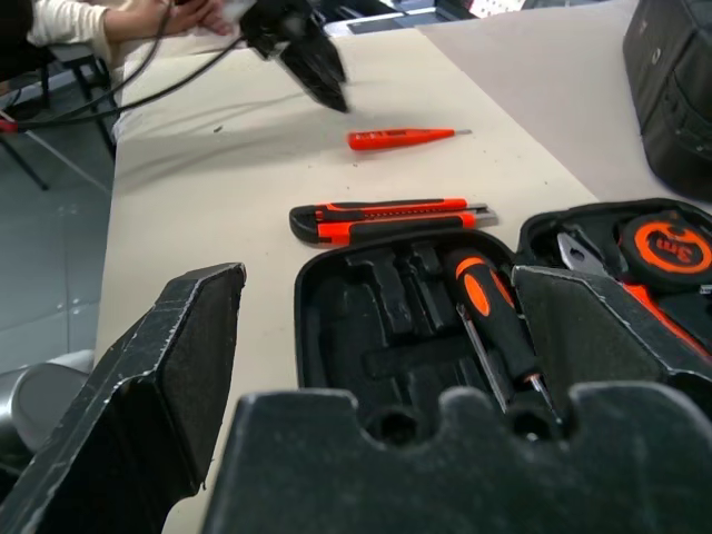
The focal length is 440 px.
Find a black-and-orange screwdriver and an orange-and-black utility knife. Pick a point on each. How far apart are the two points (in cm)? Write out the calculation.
Black-and-orange screwdriver: pixel (478, 288), depth ≈ 26.3 cm
Orange-and-black utility knife: pixel (345, 223), depth ≈ 31.6 cm
Difference across the image ≈ 9.2 cm
Depth difference = 31.6 − 26.3 = 5.3 cm
Straight-line distance = √(difference across the image² + depth difference²) = √(9.2² + 5.3²) = 10.6 cm
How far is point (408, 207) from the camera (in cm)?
32.9
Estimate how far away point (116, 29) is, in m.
0.879
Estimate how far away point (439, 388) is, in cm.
22.6
